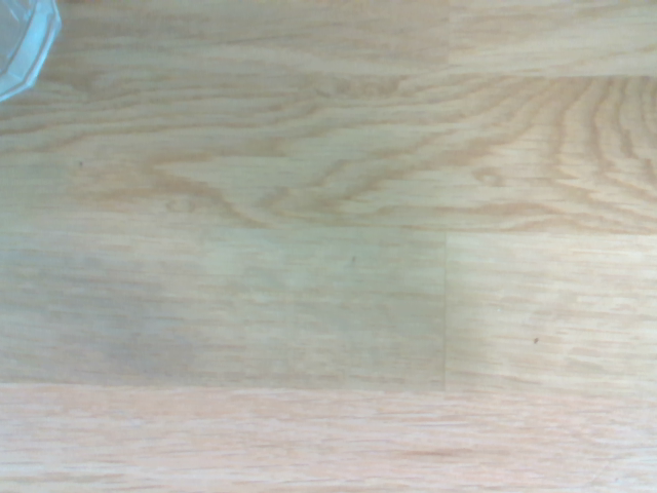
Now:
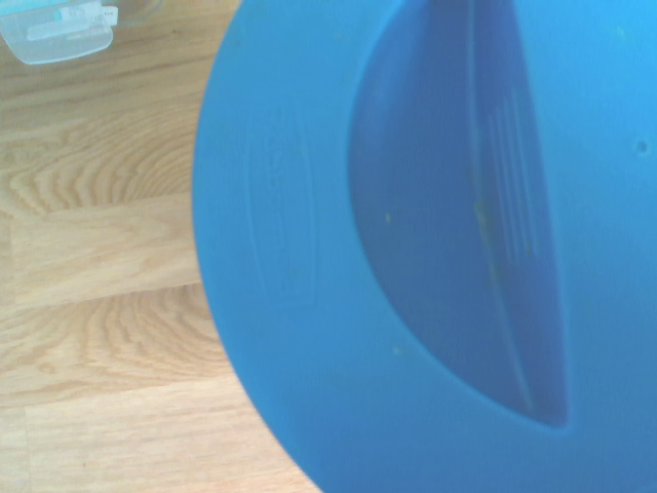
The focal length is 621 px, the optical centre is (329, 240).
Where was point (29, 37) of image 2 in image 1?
out of view
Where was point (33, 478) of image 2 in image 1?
[448, 346]
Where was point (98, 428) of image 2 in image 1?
[564, 287]
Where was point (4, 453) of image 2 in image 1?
[405, 299]
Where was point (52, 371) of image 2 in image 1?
[499, 182]
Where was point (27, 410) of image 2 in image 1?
[450, 237]
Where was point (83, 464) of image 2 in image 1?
[534, 339]
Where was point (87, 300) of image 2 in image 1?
[567, 76]
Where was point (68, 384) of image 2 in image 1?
[522, 208]
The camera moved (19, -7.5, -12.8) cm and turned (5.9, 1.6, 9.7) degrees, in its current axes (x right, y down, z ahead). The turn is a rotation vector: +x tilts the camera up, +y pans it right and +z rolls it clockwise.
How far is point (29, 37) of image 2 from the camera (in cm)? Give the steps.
Match in image 1: out of view, so can't triangulate
Estimated depth ≈ 30.7 cm
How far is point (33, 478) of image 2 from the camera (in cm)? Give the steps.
Match in image 1: (448, 346)
Lens distortion: small
With the camera's turn undone = (448, 346) rotated by (-5.9, -1.6, -9.7) degrees = (454, 391)
Parallax in x = 454 − 33 = 421 px
Pixels from centre = 454 − 329 = 125 px
Depth = (focal length × move right − pixels from centre × move ahead) / parallax = (621 × 19 − 125 × (-12.8)) / 421 = (11799 − (-1600)) / 421 = 13399 / 421 = 31.8 cm
